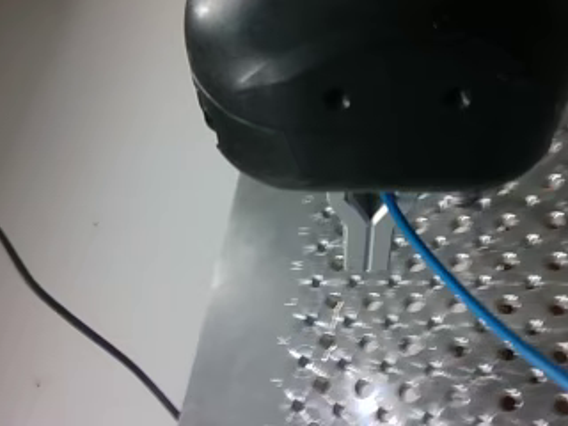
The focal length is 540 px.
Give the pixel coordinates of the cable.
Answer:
(480, 311)

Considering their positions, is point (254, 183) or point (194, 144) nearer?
point (254, 183)

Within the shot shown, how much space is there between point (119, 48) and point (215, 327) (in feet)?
0.92

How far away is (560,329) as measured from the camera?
213mm

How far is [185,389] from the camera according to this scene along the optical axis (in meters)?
0.28

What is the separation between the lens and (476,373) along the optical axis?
0.718 feet

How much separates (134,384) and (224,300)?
66 mm

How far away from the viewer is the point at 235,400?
0.26 metres

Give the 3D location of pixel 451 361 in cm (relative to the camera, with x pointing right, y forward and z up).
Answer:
(7.2, 22.6, -6.4)

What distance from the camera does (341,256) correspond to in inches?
10.80

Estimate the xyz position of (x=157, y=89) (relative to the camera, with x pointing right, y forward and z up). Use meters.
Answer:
(-0.093, 0.411, 0.091)

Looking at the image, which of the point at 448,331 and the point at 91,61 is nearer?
the point at 448,331

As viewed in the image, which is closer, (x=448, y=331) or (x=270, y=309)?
(x=448, y=331)

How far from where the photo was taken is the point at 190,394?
272 millimetres

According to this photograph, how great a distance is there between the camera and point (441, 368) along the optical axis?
226 millimetres

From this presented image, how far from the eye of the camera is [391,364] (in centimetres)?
23.7

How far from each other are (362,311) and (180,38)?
28.3 cm

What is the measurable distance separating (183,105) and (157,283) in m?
0.14
